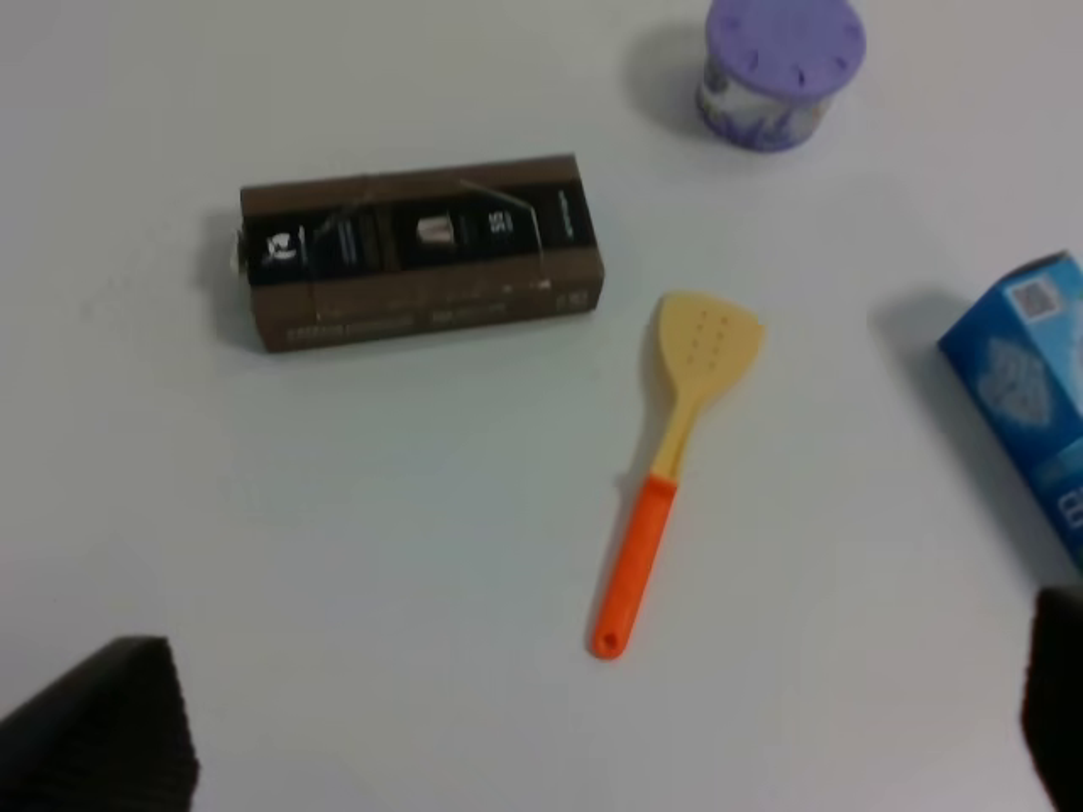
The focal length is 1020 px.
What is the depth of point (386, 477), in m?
0.438
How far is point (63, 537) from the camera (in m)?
0.412
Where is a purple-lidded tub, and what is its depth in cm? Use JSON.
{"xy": [779, 66], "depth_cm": 48.9}
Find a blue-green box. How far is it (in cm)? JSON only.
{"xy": [1033, 398], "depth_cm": 44.3}
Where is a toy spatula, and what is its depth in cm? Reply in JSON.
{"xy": [672, 467], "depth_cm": 44.3}
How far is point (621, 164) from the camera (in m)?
0.521
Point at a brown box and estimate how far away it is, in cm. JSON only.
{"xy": [420, 251], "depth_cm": 44.5}
